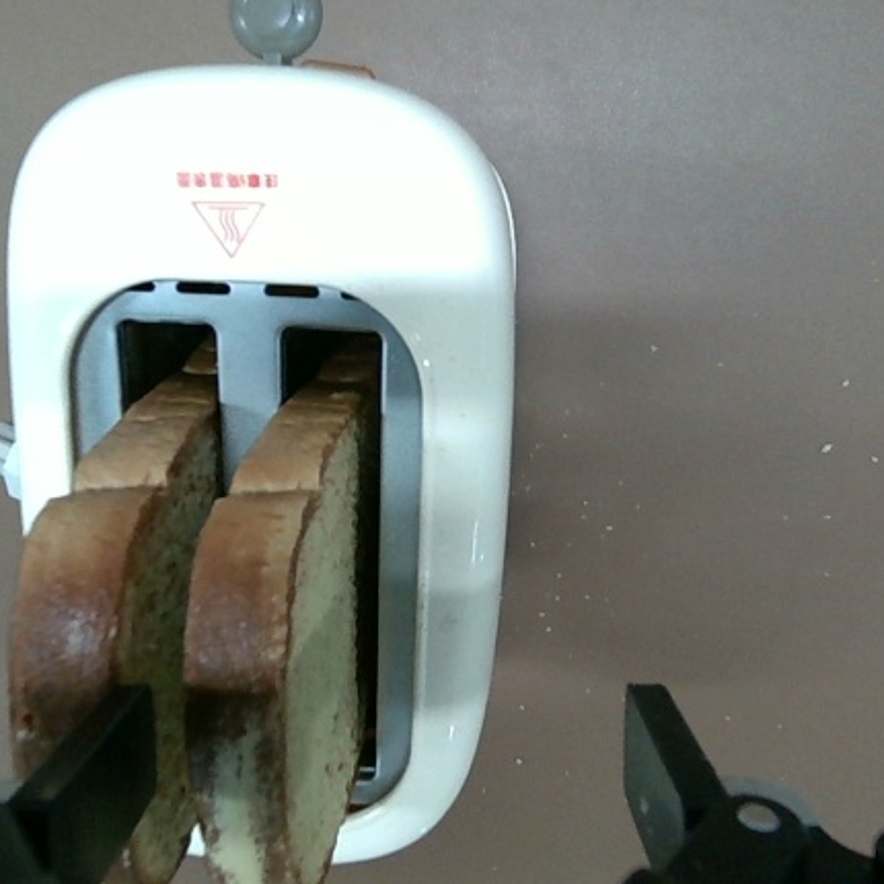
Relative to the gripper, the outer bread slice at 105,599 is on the left.
